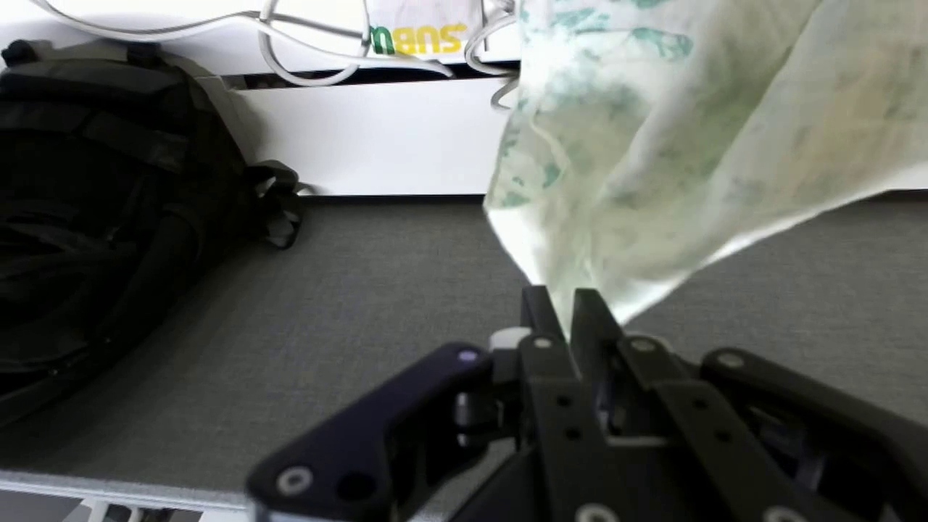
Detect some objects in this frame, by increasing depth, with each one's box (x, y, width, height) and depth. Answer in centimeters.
- white cable: [464, 14, 53, 61], 55.1 cm
- black backpack: [0, 41, 301, 384], 56.3 cm

